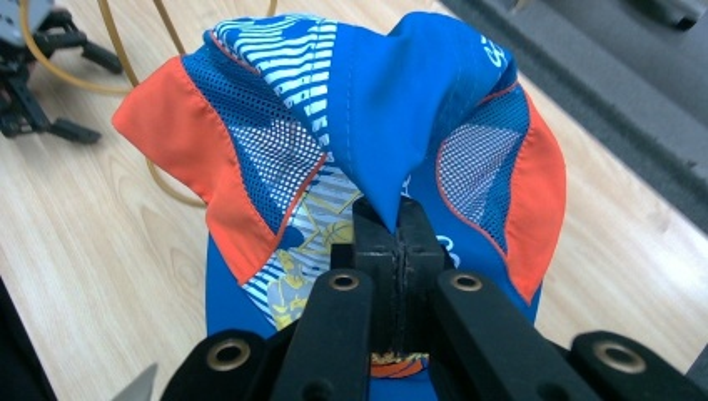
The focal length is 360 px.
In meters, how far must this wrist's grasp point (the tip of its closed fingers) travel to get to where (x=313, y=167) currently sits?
0.033

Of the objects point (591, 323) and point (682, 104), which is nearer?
point (591, 323)

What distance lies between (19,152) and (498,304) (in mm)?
487

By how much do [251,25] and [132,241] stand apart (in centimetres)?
30.8

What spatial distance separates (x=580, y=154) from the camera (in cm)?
43.5

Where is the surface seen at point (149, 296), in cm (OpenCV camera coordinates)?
(-18.7, 8.8, 33.0)

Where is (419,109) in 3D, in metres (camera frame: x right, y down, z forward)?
(0.020, -0.027, 0.110)

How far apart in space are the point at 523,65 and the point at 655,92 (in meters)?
0.488

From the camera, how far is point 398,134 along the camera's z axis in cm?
10.5

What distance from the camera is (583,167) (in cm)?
42.7

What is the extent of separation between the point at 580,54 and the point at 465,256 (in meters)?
1.548

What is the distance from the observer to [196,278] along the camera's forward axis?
34.1 centimetres

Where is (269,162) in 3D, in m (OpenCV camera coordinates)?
(-0.030, -0.013, 0.131)

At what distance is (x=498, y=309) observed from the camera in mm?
63

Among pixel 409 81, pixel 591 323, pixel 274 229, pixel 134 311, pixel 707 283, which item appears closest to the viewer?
pixel 409 81

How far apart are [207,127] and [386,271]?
3.56 inches

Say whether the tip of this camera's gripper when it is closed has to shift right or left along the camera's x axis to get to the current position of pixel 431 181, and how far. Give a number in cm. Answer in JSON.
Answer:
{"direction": "right", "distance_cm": 2.1}

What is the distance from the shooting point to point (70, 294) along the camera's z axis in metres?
0.325

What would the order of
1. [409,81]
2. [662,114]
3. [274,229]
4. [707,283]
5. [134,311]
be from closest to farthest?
[409,81], [274,229], [134,311], [707,283], [662,114]

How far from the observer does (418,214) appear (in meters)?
0.104

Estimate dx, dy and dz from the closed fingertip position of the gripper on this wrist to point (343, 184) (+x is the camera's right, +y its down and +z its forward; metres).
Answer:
(-0.012, -0.012, 0.015)

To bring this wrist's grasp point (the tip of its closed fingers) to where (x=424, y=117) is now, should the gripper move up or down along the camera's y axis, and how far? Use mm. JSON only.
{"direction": "up", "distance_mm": 31}

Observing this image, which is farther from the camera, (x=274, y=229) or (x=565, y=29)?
(x=565, y=29)

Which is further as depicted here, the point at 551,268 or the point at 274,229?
the point at 551,268

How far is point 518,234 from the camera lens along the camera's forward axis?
0.150 m

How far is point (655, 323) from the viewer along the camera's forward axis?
0.363 m

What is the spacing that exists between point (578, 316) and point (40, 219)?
53.4 centimetres
